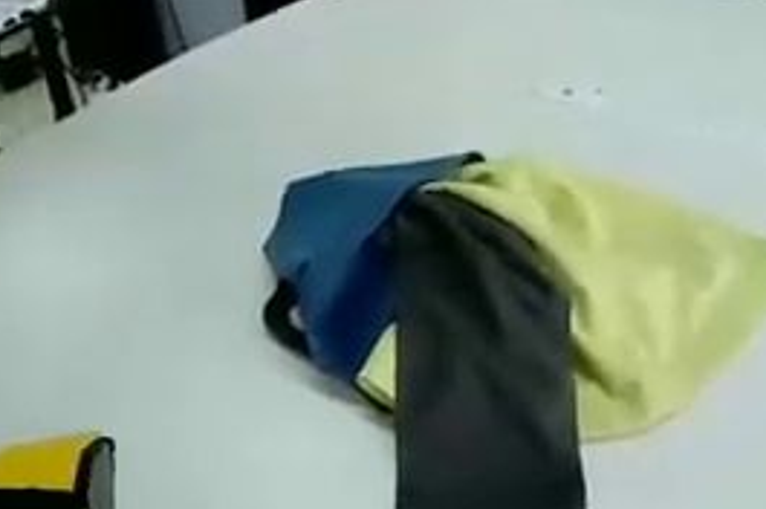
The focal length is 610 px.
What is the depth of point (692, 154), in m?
0.51
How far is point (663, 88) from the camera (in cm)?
62.1
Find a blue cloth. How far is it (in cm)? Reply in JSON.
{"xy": [330, 241], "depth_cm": 33.6}
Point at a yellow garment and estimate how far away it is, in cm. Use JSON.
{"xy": [669, 290], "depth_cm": 35.8}
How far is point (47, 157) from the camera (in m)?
0.53
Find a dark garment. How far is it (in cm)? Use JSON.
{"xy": [489, 464], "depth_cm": 26.7}
